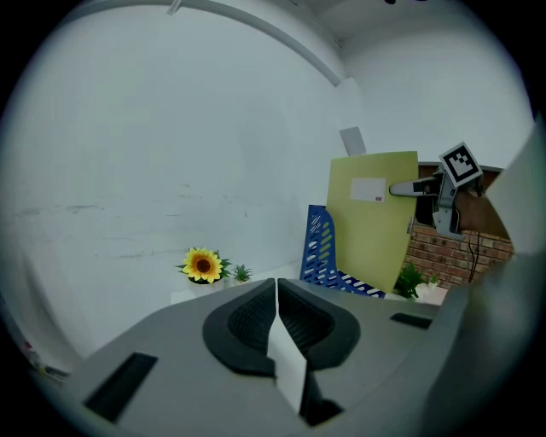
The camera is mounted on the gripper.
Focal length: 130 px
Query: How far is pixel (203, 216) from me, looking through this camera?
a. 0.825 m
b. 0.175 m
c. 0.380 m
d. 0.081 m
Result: c
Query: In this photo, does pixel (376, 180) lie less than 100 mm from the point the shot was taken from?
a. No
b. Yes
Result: a
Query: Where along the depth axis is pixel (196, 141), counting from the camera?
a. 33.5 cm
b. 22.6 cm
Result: a
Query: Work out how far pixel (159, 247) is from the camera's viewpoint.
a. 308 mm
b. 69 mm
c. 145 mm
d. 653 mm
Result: a
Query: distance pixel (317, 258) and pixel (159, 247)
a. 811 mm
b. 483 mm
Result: b
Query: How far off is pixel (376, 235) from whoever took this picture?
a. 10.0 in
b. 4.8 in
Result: a
